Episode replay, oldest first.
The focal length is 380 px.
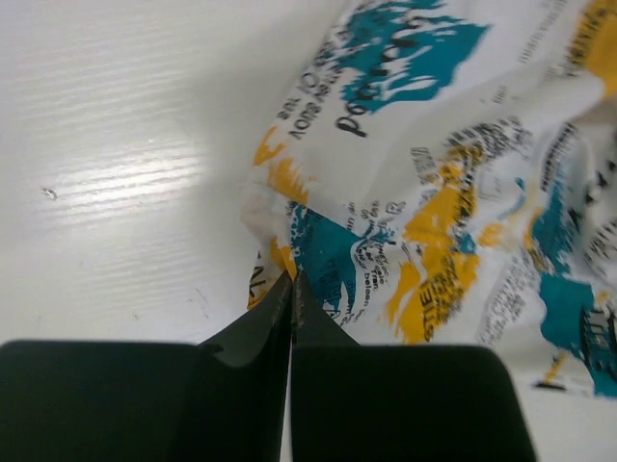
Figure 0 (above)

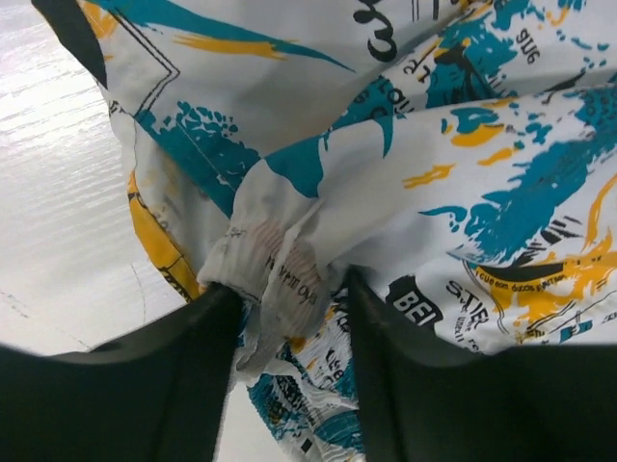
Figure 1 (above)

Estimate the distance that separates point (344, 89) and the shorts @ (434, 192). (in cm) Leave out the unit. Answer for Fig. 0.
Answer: 7.8
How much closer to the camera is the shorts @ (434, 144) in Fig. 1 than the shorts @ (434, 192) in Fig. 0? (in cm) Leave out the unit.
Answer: 9.5
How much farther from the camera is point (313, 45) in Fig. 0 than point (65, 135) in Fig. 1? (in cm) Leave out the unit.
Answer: 7.4
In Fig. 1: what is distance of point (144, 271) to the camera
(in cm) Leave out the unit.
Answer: 17.3
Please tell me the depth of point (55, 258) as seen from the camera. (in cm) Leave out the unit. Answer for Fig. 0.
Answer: 20.8
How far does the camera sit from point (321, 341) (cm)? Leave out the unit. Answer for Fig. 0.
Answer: 8.0
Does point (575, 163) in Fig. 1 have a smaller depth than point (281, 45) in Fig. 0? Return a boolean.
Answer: True
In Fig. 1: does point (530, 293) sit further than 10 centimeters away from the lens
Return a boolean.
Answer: True
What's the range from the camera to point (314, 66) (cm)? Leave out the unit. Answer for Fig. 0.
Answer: 21.0
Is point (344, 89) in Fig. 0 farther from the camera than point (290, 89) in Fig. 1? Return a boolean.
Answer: True
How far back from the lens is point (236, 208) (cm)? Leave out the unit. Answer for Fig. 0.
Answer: 22.3
